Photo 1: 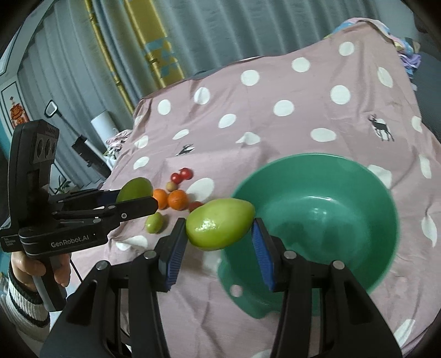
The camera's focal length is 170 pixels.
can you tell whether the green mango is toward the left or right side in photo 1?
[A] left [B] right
[A] left
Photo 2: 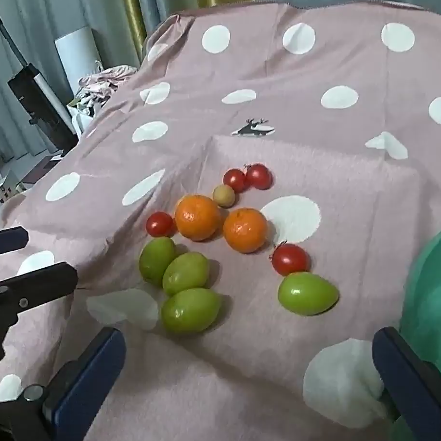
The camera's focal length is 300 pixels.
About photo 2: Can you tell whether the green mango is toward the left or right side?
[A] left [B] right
[B] right
